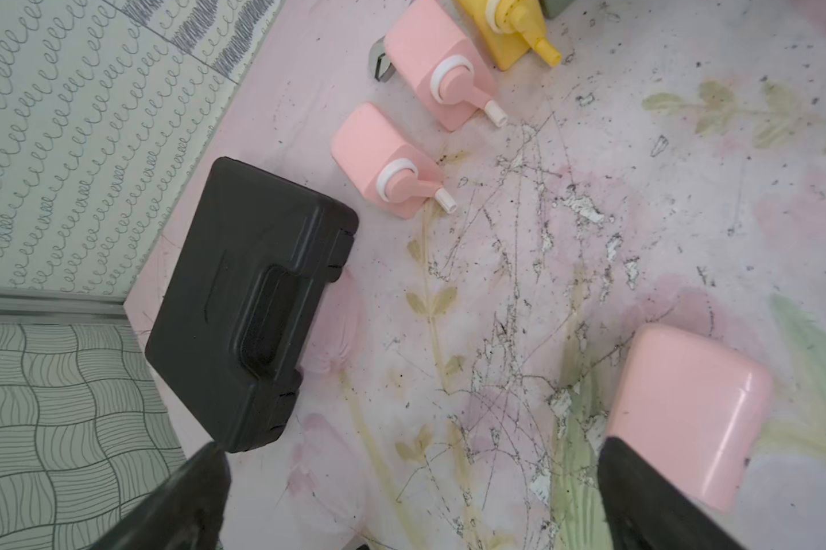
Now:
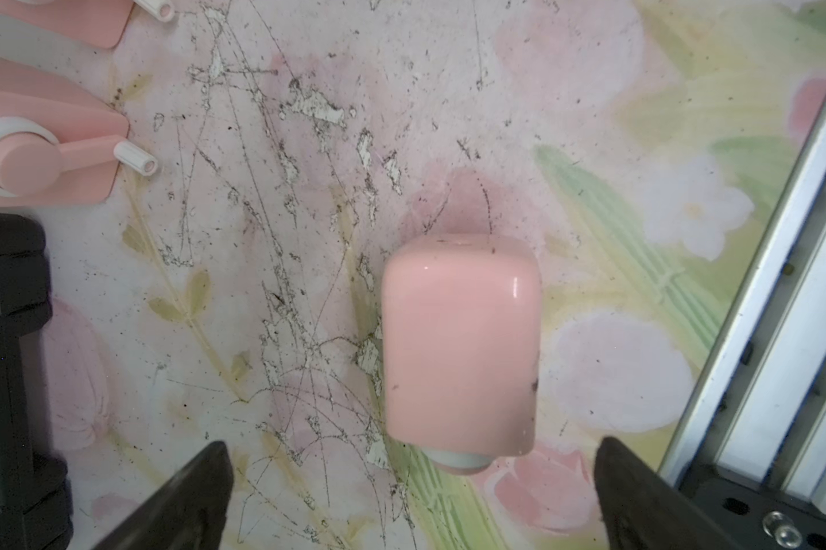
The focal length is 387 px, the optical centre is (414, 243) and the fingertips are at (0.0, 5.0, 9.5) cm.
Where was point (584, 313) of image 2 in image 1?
[787, 454]
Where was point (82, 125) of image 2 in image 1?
[429, 172]
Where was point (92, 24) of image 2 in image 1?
[452, 116]
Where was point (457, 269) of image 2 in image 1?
[704, 351]
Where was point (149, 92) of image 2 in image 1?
[464, 163]
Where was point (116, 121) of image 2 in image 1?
[440, 175]
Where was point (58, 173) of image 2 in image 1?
[409, 196]
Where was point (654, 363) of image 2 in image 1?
out of view
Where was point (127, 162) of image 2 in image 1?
[441, 201]
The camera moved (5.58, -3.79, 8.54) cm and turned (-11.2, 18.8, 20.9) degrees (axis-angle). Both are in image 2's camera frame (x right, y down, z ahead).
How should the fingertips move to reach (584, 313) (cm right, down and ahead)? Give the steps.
Match in image 1: (787, 454)
Lens distortion: small, but non-square pixels can throw off triangulation
Depth ≈ 19.1 cm
Right of the camera ≈ 8.4 cm
Down from the camera ≈ 3.3 cm
Offset = (right, down, depth) − fingertips = (8.4, 3.3, 19.1) − (0.0, 5.0, 9.5) = (8.4, -1.7, 9.6) cm
Is that point where the fingertips would close? no
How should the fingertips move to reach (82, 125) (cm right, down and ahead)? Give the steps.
Match in image 1: (429, 172)
Lens distortion: small
Without the rotation = (429, 172) rotated by (11.2, -18.8, -20.9) degrees = (253, 109)
Parallax in x = 253 − 82 = 171 px
Pixels from centre = 253 − 414 = -161 px
Depth = (focal length × move right − pixels from centre × move ahead) / parallax = (387 × 5.58 − (-161) × 8.54) / 171 = (2159.46 − (-1374.94)) / 171 = 3534.4 / 171 = 20.7 cm
Right of the camera ≈ -17.8 cm
Down from the camera ≈ -5.9 cm
Offset = (right, down, depth) − fingertips = (-17.8, -5.9, 20.7) − (0.0, 5.0, 9.5) = (-17.8, -10.9, 11.2) cm
Is that point where the fingertips would close? no
